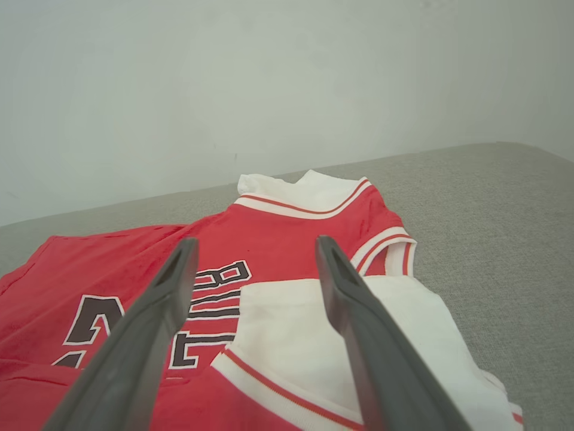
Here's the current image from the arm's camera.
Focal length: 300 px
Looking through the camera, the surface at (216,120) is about 59.7 cm away.
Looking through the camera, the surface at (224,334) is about 20.3 cm away.
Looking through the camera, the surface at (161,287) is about 8.1 cm away.
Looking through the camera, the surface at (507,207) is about 29.1 cm away.
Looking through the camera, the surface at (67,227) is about 42.2 cm away.
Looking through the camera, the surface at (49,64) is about 54.9 cm away.
